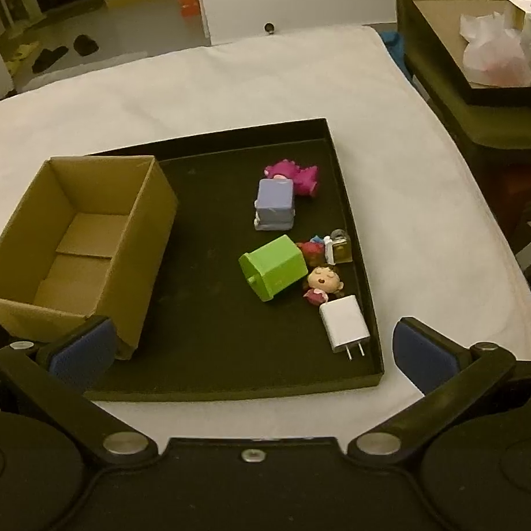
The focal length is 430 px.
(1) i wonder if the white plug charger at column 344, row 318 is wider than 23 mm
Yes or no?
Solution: Yes.
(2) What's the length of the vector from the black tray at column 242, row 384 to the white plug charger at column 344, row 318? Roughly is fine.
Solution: 107 mm.
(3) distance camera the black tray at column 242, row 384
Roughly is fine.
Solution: 356 mm.
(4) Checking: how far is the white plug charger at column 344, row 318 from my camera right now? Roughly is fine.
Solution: 374 mm.
